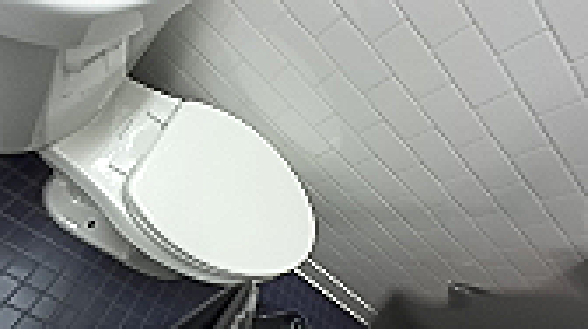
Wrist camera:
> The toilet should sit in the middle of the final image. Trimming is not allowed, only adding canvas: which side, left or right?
left
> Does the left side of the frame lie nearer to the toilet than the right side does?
yes
